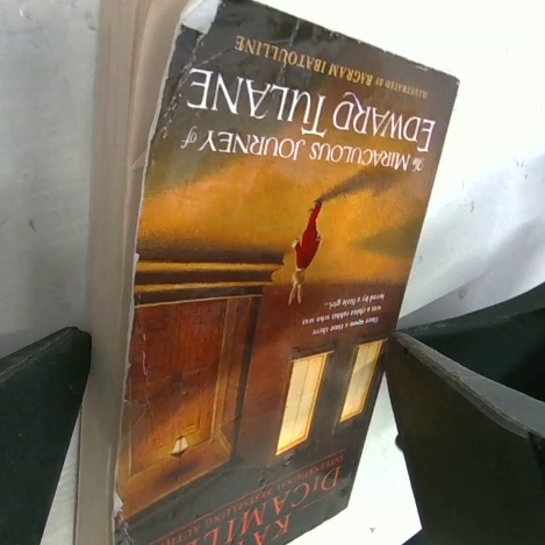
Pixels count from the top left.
[request] How far is the cover seen at (x=301, y=127) from the end of the gripper fingers? [mm]
[reply] 64 mm.
